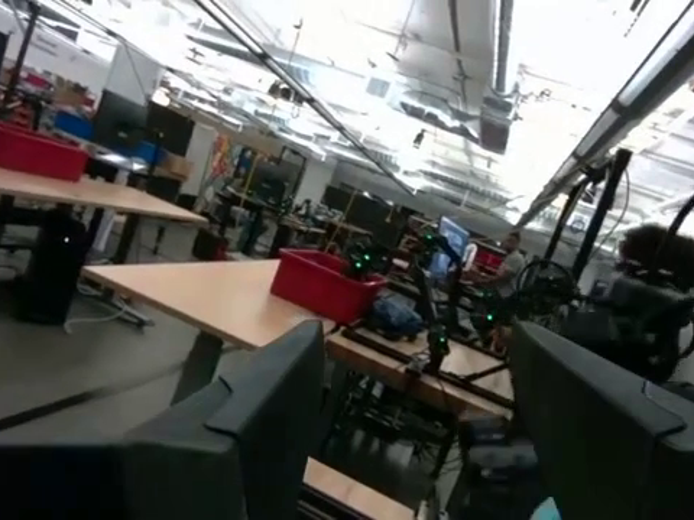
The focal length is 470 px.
What distance separates the surface at <498, 214> from the camera? Use centimeters. No need to be exact. Digits only.
525
the surface at <642, 67> vs the surface at <29, 187>, which is further away
surface at <29, 187>
Identify the one closer to the camera: the surface at <62, 361> or the surface at <271, 356>.
surface at <271, 356>
Please compute the straight-line distance between the surface at <36, 211> and the surface at <29, 187>. Use centimeters. No need to be exact. Digits only.
80
closer to camera: the surface at <522, 343> or the surface at <36, 211>?
surface at <522, 343>
